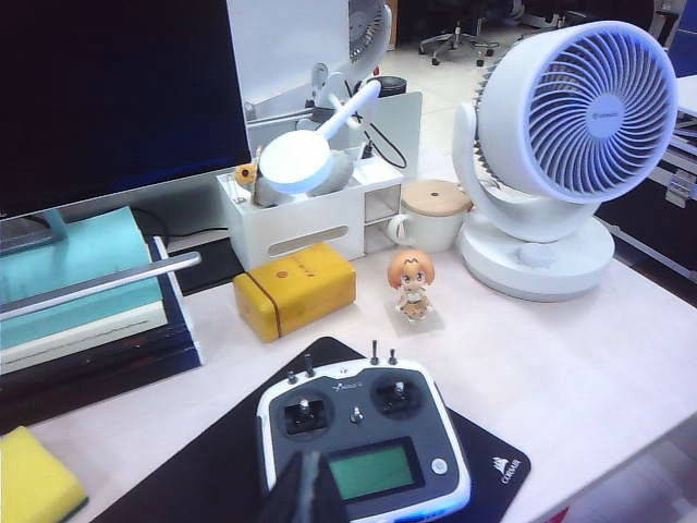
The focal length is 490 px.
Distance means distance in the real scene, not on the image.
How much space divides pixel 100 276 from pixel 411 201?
0.416 metres

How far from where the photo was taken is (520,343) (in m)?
0.601

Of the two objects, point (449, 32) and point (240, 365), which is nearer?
point (240, 365)

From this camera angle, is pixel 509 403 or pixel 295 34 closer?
pixel 509 403

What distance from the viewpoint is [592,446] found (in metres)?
0.490

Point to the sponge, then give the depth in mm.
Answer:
[34, 479], 429 mm

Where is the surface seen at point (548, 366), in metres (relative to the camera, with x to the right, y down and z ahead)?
(0.219, 0.120, 0.572)

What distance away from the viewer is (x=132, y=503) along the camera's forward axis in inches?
17.35

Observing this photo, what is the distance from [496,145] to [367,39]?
75.2cm

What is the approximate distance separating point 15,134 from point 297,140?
0.267 m

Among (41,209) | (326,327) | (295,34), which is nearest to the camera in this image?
(41,209)

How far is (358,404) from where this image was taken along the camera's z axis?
0.457 metres

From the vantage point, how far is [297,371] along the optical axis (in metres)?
0.564

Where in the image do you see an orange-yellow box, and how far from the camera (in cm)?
(294, 288), 59.6 cm

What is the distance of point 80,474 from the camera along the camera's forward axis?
0.467 metres

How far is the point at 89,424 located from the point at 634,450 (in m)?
0.547

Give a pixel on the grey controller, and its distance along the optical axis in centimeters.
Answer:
(364, 435), 43.6 centimeters

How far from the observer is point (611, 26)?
0.515 m

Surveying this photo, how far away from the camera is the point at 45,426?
0.510 m

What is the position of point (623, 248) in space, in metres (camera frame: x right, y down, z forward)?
(1.076, -0.056, 2.014)
